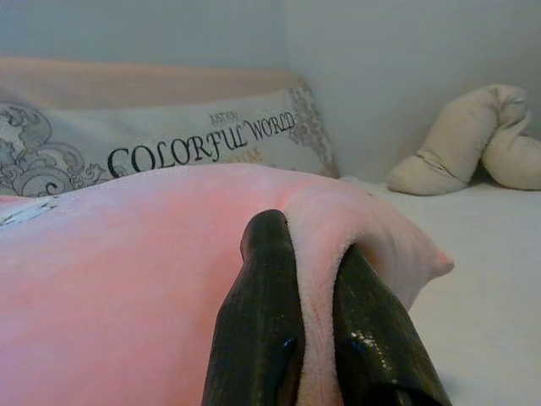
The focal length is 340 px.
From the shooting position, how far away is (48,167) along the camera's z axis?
547 mm

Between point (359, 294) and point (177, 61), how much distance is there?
3.148ft

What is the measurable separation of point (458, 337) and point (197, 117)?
69.6 cm

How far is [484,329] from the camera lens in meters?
0.48

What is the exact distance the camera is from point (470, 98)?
1026 millimetres

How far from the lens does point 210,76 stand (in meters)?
0.94

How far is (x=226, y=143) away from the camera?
89.4 centimetres

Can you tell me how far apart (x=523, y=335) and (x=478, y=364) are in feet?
0.30

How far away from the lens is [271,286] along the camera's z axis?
0.06m

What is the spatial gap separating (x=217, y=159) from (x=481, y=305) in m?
0.61

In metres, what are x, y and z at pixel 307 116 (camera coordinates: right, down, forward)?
(0.141, -0.316, 1.301)

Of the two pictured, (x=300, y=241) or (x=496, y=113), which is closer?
(x=300, y=241)

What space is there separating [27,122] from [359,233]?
2.050ft

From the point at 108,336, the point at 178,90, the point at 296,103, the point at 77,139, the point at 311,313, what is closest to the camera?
the point at 311,313

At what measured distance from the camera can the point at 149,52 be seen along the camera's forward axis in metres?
0.84

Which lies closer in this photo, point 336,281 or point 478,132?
point 336,281

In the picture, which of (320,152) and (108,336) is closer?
(108,336)

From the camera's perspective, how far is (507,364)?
0.42 meters

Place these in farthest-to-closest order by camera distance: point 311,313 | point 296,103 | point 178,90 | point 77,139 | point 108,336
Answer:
point 296,103 → point 178,90 → point 77,139 → point 108,336 → point 311,313

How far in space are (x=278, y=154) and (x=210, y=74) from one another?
30.3 centimetres

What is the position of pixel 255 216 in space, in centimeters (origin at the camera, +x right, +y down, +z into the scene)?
(-0.4, 0.4, 8.7)

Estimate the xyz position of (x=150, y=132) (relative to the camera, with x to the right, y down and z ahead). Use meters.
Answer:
(-0.252, -0.142, 0.723)

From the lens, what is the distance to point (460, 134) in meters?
1.03
